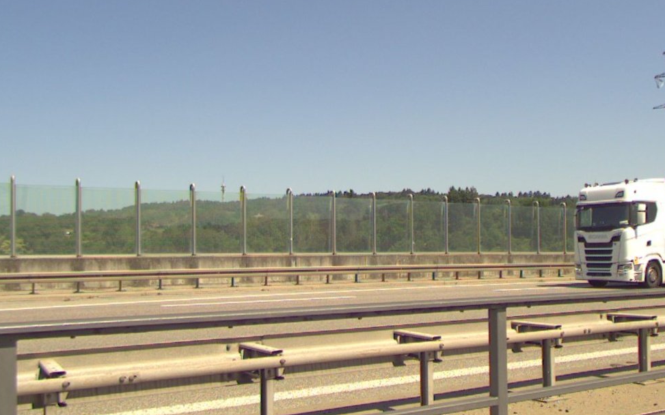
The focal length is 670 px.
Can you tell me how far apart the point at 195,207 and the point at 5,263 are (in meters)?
6.53

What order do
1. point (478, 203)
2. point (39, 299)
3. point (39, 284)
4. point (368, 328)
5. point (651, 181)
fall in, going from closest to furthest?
point (368, 328)
point (39, 299)
point (39, 284)
point (651, 181)
point (478, 203)

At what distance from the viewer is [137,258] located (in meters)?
23.1

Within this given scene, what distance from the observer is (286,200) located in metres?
26.7

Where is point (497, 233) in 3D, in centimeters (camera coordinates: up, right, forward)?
(-120, 796, 3270)

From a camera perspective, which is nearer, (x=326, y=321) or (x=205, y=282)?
(x=326, y=321)

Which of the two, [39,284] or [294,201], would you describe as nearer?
[39,284]

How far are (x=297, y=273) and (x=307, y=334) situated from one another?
49.1 ft

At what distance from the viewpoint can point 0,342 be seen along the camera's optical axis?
9.91 m

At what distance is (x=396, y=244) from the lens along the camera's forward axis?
96.5ft

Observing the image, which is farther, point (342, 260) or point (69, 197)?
point (342, 260)

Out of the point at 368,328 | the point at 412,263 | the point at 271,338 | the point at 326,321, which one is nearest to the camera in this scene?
the point at 271,338

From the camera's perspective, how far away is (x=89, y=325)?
12.0 m

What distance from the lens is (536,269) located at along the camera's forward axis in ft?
107

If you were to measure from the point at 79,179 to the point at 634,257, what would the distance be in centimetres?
2009

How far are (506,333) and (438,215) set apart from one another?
84.1ft

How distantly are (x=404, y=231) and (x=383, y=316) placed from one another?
17.0 metres

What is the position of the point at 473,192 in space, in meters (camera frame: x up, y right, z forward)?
(0.66, 6.63, 31.87)

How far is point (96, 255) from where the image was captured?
22324 millimetres

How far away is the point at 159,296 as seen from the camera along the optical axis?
19.1 m

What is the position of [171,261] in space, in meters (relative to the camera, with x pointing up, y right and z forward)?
(-1.83, -5.70, 23.68)

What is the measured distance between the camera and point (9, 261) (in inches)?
823

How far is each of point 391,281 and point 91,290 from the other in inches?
442
